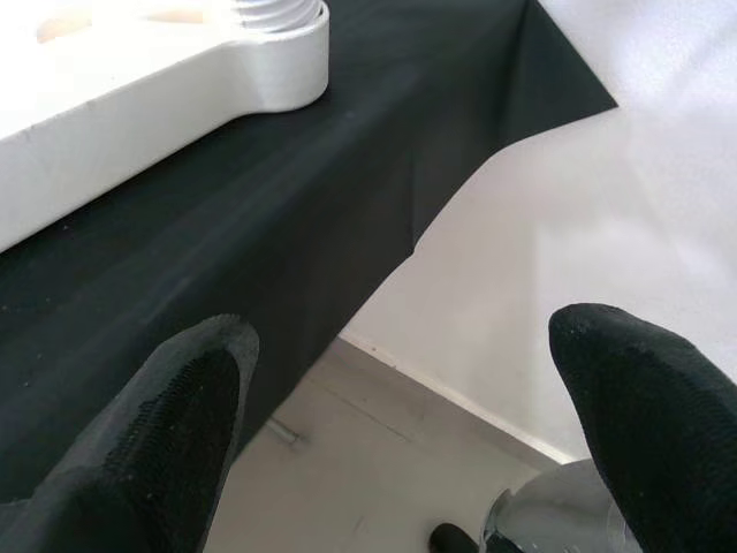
Prompt: Need depth of pixel (x=323, y=50) from the camera. Roughly is fine.
Response: Around 237 millimeters.

Prompt: Give me the depth of pixel (x=309, y=38). Roughly is fine.
Response: Pixel (x=309, y=38) sits about 228 millimeters away.

Prompt: How far does pixel (x=150, y=209) lie from the point of view of this shot? Roughly is fine.
Response: 202 millimeters or so.

